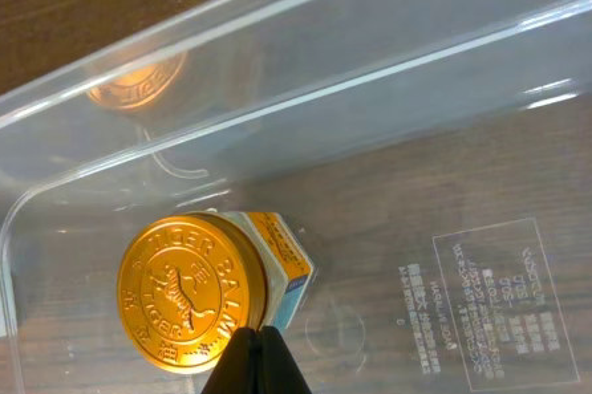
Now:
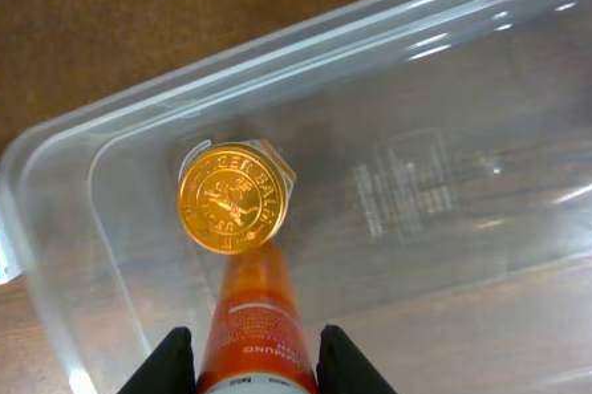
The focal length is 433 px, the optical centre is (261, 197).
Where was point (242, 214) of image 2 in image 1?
[194, 315]
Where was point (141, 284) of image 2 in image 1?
[119, 378]
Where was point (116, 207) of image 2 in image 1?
[104, 278]
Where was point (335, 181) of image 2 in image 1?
[372, 281]
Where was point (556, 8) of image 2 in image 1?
out of view
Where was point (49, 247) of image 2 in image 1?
[34, 313]
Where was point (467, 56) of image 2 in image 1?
[588, 116]
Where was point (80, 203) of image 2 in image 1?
[70, 267]
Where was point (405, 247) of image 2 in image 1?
out of view
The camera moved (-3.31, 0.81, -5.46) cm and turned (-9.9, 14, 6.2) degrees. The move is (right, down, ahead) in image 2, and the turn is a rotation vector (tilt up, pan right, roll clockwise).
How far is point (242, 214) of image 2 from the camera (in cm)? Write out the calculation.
In image 1: (194, 315)
Lens distortion: small
Without the rotation = (194, 315) rotated by (9.9, -14, -6.2) degrees = (93, 255)
Shift in x = 93 − 242 = -149 px
Pixels from centre = 93 − 261 = -168 px
Depth = (focal length × move right − pixels from centre × move ahead) ÷ shift = (433 × (-3.31) − (-168) × (-5.46)) ÷ (-149) = (-1433.23 − 917.28) ÷ (-149) = -2350.51 ÷ (-149) = 15.8 cm
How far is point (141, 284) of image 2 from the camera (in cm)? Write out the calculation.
In image 1: (119, 378)
Lens distortion: small
Without the rotation = (119, 378) rotated by (9.9, -14, -6.2) degrees = (21, 330)
Shift in x = 21 − 141 = -120 px
Pixels from centre = 21 − 261 = -240 px
Depth = (focal length × move right − pixels from centre × move ahead) ÷ shift = (433 × (-3.31) − (-240) × (-5.46)) ÷ (-120) = (-1433.23 − 1310.4) ÷ (-120) = -2743.63 ÷ (-120) = 22.9 cm
